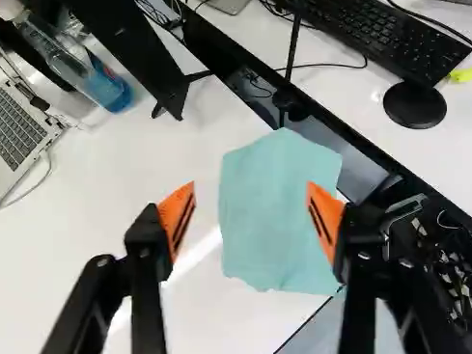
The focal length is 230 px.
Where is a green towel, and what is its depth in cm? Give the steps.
Pixel: (271, 243)
Opposite edges: (277, 289), (281, 129)
Apparent size = sqrt((281 - 277)**2 + (289 - 129)**2) = 160 px
Actual size ~ 23.3 cm
Depth = focal length * actual size / apparent size = 230 * 23.3 / 160 = 33.5 cm
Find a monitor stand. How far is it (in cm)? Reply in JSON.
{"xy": [415, 106], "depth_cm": 36.9}
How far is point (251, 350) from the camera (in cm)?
29.9
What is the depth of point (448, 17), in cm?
41.9
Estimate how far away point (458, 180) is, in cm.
32.1
